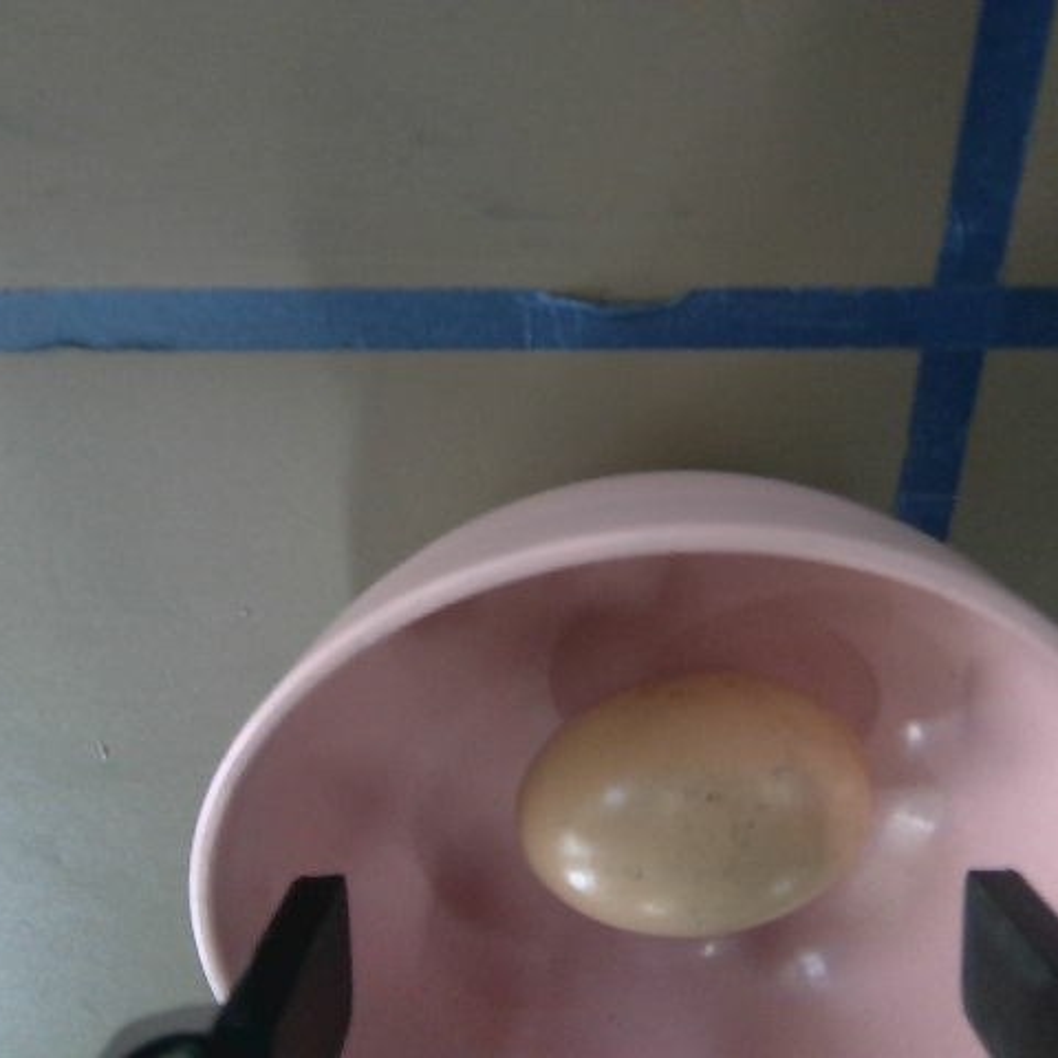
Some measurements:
Is the width of the egg above 4.8 centimeters?
Yep.
Estimate depth: the egg. Use centimeters. No need to be exact. Number only.
17
Range to the pink bowl in centimeters? No need to be exact. Number only.
17
